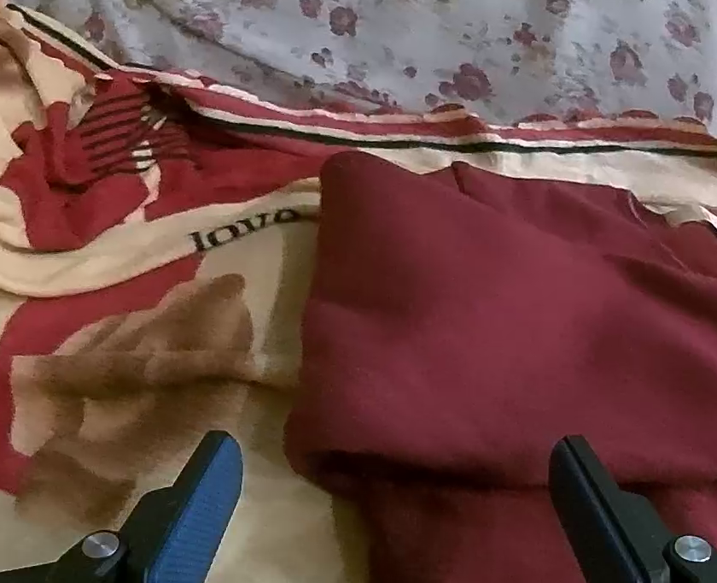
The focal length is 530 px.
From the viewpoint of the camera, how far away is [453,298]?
0.164 metres

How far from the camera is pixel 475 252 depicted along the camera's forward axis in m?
0.181

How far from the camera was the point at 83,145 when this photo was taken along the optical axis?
0.274 metres

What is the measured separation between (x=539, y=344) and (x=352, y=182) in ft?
0.311

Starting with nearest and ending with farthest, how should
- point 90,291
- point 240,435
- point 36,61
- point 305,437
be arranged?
1. point 305,437
2. point 240,435
3. point 90,291
4. point 36,61

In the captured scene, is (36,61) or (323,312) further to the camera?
(36,61)

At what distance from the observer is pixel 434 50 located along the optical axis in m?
0.319

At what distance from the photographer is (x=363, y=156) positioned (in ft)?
0.704

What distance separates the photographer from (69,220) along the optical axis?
25.4 centimetres

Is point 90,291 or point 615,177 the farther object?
point 615,177

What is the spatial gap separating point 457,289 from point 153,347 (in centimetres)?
11.3

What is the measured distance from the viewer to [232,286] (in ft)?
0.689

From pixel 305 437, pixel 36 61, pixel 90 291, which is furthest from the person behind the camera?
pixel 36 61

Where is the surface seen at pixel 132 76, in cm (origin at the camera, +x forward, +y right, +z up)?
(30.0, -14.8, 14.0)

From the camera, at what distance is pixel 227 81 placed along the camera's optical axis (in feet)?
1.094

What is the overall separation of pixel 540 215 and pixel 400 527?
18.4cm

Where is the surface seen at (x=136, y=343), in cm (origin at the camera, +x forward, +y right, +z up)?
(19.4, -8.8, -1.9)

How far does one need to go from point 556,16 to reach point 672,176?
13.3cm

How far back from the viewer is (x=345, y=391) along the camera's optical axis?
0.138 meters

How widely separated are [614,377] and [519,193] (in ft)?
0.462

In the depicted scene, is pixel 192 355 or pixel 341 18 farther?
pixel 341 18

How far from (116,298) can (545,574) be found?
20.3 cm

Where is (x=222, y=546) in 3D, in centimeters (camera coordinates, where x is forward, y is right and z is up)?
(12.8, -3.8, -6.8)
